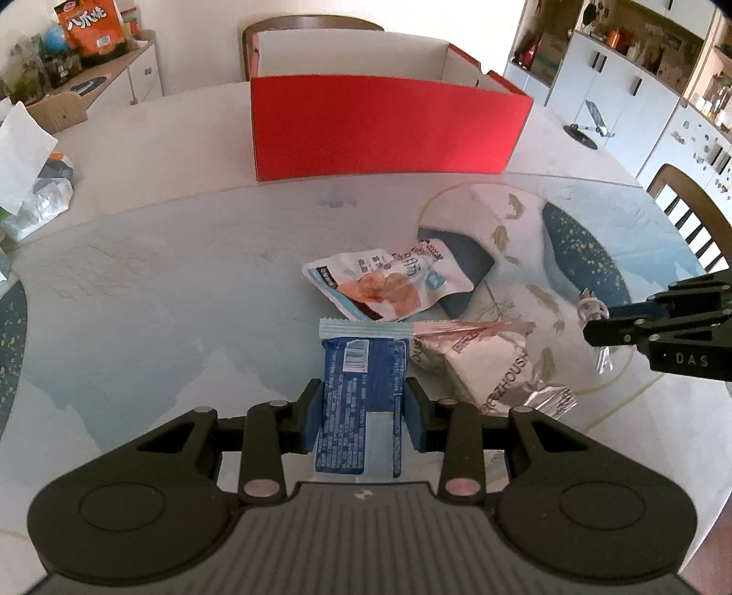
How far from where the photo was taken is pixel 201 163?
31.6 centimetres

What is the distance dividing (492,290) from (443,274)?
0.051 metres

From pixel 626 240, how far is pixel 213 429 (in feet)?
1.582

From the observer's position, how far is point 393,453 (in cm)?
13.1

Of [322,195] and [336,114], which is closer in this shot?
[336,114]

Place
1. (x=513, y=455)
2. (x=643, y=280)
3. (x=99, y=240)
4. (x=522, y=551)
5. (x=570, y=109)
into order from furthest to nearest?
1. (x=570, y=109)
2. (x=643, y=280)
3. (x=99, y=240)
4. (x=513, y=455)
5. (x=522, y=551)

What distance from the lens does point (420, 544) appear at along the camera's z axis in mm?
45

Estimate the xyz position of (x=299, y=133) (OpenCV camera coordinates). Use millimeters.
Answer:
(-55, -149, 269)

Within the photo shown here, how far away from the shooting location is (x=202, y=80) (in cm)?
88.5

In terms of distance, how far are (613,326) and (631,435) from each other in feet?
0.382

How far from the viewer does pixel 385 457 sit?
0.131m

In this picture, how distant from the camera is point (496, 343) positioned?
0.185 meters

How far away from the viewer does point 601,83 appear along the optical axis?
153.0cm

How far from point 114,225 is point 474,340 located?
322mm

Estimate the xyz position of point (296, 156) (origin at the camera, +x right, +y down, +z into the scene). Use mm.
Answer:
(-60, -136, 290)

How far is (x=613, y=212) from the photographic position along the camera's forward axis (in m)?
0.378

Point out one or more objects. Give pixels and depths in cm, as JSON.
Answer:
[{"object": "blue packet", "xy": [358, 403], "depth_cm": 14.4}, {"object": "red box", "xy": [384, 128], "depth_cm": 28.3}, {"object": "table", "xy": [136, 283], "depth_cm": 22.6}]

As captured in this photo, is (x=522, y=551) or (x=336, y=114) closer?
(x=522, y=551)
